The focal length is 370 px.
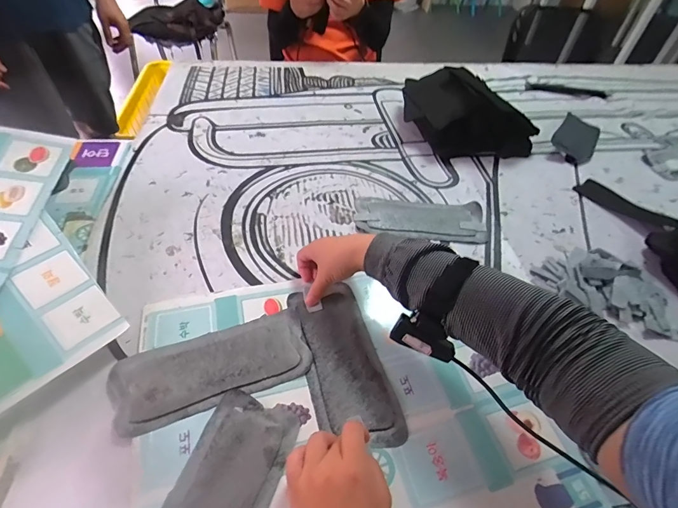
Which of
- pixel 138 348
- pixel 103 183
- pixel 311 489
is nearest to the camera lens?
pixel 311 489

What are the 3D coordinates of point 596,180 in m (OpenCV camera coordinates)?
(0.563, -0.161, 0.809)

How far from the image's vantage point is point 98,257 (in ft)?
1.86

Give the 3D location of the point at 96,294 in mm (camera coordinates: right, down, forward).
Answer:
(-311, 52, 474)

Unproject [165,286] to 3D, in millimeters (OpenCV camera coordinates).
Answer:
(-254, 48, 541)

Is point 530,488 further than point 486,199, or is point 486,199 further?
point 486,199

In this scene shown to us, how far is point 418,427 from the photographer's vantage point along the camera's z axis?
1.421 ft

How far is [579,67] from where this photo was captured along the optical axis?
4.072 feet

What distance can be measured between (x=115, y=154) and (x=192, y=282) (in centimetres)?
39.9

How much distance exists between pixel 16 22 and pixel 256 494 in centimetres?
126.3

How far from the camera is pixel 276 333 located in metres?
0.50

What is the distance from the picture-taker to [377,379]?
0.47 meters

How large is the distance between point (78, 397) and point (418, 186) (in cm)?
64.6

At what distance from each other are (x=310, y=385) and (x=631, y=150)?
968 mm

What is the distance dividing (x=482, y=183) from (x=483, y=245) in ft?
0.60

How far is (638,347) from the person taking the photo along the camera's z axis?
313 millimetres

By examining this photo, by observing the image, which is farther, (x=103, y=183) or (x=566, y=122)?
(x=566, y=122)

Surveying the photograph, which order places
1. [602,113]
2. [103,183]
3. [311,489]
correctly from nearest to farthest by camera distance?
[311,489], [103,183], [602,113]

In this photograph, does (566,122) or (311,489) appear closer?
(311,489)

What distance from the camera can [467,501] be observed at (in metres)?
0.39

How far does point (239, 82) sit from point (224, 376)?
86.2 cm

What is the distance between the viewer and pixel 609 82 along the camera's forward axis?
1202mm

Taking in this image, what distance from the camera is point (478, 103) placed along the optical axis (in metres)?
0.77
